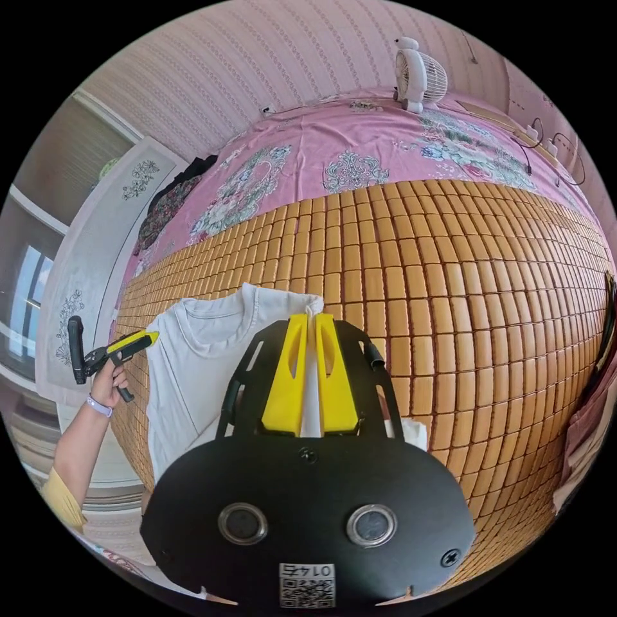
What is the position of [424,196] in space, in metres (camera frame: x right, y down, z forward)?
(0.160, -0.167, 0.190)

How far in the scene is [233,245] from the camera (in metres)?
0.313

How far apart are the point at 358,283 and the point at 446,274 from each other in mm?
100

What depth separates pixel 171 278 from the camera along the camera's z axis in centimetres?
39.1

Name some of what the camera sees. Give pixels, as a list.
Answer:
- shirt (198, 360)

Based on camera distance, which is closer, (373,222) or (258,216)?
(373,222)

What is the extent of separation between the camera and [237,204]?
1.198 ft

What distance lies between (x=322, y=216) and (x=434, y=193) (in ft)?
0.563

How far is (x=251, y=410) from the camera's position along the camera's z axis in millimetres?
61

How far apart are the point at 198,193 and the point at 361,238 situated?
2.316 ft

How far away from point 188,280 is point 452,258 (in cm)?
47.2

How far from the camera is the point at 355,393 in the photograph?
6.8cm

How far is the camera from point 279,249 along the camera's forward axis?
0.257 metres

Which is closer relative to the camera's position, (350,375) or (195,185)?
(350,375)

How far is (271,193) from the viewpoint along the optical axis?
0.320 metres

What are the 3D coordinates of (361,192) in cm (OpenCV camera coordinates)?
(7.8, -18.7, 23.1)

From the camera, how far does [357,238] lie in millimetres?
211

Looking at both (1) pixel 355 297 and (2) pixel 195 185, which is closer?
(1) pixel 355 297
